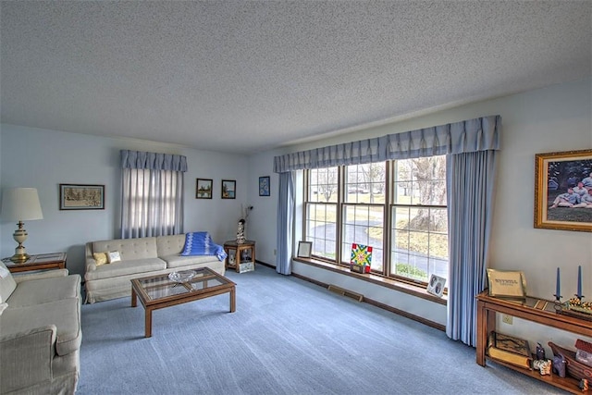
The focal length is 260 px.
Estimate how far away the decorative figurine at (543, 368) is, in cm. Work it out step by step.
Edge pixels: (533, 367), (552, 367)
Physical size ~ 14.4 cm
Size in pixels = 552 - 533 = 19 px
Distance from the camera = focal length * physical size / size in pixels = 260 * 14.4 / 19 = 197.1 cm
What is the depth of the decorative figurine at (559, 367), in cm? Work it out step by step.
Edge pixels: (558, 354), (560, 377)
Physical size ~ 16.9 cm
Size in pixels = sqrt((560 - 558)**2 + (377 - 354)**2) = 23 px
Distance from the camera = focal length * physical size / size in pixels = 260 * 16.9 / 23 = 191.0 cm
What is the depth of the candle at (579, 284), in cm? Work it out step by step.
Edge pixels: (579, 265), (579, 298)
Physical size ~ 24.5 cm
Size in pixels = 298 - 265 = 33 px
Distance from the camera = focal length * physical size / size in pixels = 260 * 24.5 / 33 = 193.0 cm
